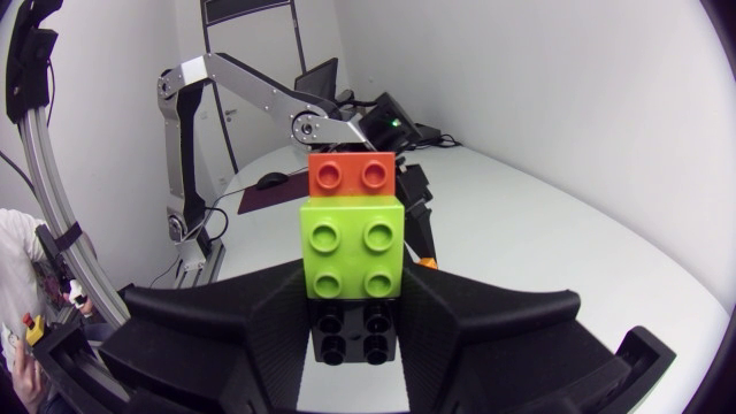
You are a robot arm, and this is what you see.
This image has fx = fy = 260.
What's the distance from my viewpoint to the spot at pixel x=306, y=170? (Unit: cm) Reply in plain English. Measured from the camera, the spot at pixel x=306, y=170 is 103.6 cm away.
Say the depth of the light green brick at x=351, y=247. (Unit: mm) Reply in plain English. From the lens, the light green brick at x=351, y=247 is about 82 mm away.
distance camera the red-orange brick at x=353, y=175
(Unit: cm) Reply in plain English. Relative to the camera, the red-orange brick at x=353, y=175 sits at a depth of 9.8 cm.
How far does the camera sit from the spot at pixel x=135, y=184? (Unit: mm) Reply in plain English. In camera coordinates, the spot at pixel x=135, y=184 has a depth of 1245 mm.
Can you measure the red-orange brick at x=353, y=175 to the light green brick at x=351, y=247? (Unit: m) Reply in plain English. A string stretched from the red-orange brick at x=353, y=175 to the light green brick at x=351, y=247 would measure 0.029 m.
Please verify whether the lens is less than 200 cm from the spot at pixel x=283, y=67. nope
